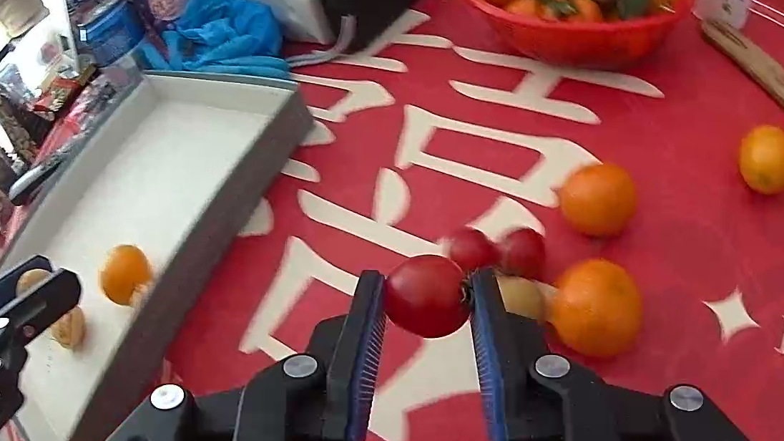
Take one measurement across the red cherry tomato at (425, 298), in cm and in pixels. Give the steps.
Physical size ≈ 2.2 cm
Edges: (417, 257), (433, 337)
Apparent size = √((433 − 417)² + (337 − 257)²) = 82 px
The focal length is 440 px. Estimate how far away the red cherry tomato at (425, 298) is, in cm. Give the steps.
Depth = focal length × physical size / apparent size = 440 × 2.2 / 82 = 11.8 cm
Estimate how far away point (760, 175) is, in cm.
17.6
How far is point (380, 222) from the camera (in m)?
0.23
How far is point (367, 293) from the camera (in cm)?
10.4
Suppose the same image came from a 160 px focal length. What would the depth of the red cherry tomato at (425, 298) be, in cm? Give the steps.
Depth = focal length × physical size / apparent size = 160 × 2.2 / 82 = 4.3 cm
